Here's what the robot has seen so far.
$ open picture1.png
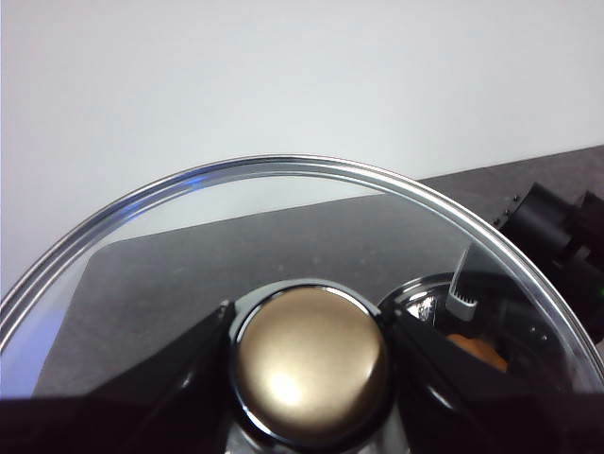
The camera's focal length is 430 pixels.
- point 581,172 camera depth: 88.4 centimeters
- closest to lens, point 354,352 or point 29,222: point 354,352
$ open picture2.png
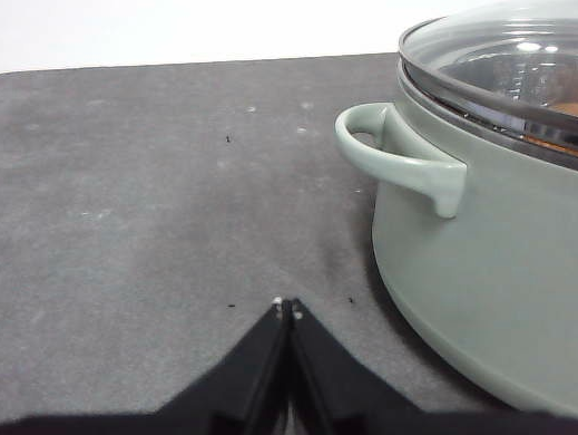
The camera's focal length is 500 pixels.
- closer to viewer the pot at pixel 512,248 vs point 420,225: the pot at pixel 512,248
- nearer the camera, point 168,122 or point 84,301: point 84,301
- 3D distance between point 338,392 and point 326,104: 52.7 centimeters
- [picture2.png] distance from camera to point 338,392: 8.4 centimeters
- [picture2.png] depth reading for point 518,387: 21.5 centimeters
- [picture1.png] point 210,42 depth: 72.2 centimeters
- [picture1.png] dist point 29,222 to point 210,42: 49.6 centimeters
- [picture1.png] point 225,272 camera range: 76.7 centimeters
